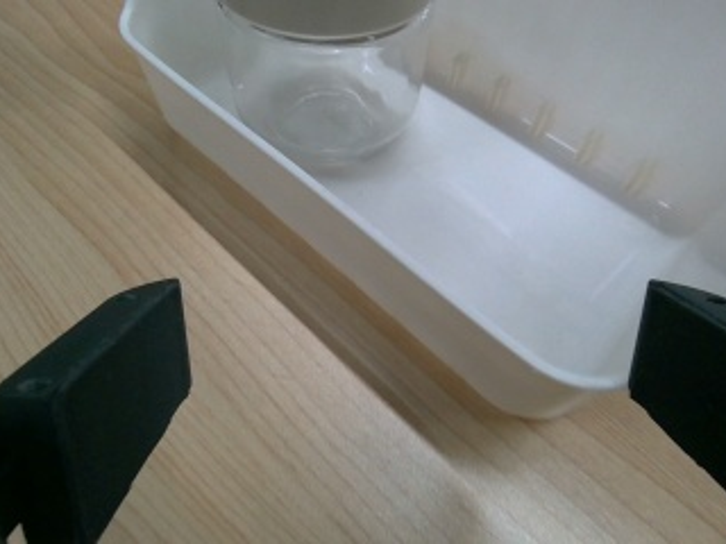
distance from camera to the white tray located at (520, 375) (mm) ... 126
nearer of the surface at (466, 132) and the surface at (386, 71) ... surface at (386, 71)
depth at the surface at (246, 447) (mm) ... 154
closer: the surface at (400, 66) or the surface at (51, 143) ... surface at (400, 66)
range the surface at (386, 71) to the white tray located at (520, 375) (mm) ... 114
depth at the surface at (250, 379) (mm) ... 166
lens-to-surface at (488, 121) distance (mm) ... 241
